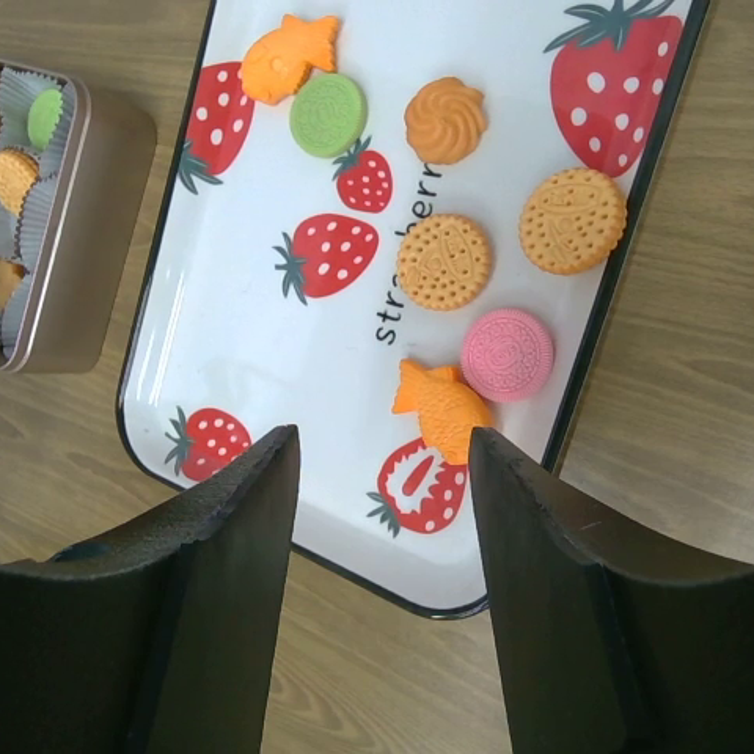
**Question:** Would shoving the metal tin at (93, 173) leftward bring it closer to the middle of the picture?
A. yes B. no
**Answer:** B. no

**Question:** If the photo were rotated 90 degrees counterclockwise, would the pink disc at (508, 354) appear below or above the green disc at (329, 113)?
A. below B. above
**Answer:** B. above

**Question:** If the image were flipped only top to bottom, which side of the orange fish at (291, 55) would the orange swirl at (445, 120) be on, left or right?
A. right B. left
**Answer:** A. right

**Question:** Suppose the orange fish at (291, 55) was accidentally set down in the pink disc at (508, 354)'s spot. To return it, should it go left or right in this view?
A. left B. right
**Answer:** A. left

